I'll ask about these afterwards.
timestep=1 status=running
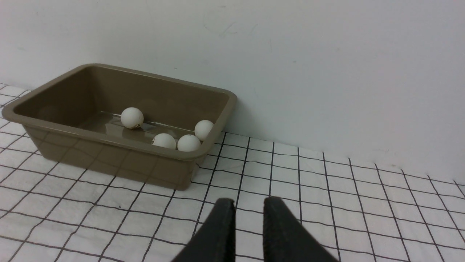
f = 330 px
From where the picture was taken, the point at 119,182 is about 50.2 cm away.
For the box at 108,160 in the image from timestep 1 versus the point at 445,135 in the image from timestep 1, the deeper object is the point at 445,135 in the image from timestep 1.
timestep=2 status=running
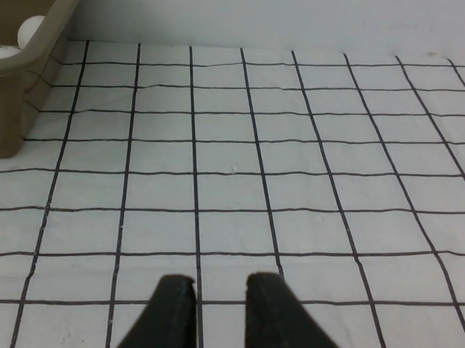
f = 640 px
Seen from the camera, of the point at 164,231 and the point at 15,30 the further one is the point at 15,30.
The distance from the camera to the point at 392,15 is 59.2 cm.
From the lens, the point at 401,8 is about 58.8 cm away.
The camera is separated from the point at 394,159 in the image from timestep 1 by 61.8 cm.
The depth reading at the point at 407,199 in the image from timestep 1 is 55.0 cm.
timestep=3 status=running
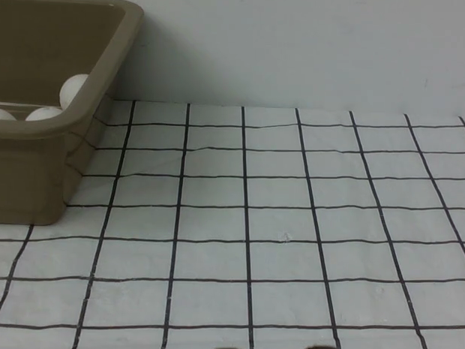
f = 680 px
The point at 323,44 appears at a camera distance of 58.8 cm.
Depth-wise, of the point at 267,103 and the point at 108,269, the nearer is the point at 108,269.
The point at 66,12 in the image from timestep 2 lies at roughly 44.5 cm from the camera.
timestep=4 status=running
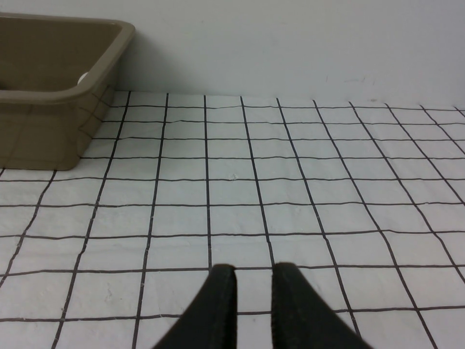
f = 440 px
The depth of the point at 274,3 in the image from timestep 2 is 58.6 cm.
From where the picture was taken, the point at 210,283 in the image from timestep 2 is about 37.0 cm away.
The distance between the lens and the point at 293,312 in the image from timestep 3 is 39.2 cm.
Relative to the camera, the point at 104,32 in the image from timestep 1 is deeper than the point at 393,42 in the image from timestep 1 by 9.9 cm.
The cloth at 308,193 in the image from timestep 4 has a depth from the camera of 41.2 cm.
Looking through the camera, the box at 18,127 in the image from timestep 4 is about 38.8 cm away.
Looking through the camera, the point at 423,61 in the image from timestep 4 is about 56.1 cm away.
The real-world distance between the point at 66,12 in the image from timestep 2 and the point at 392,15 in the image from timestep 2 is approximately 30.2 cm.
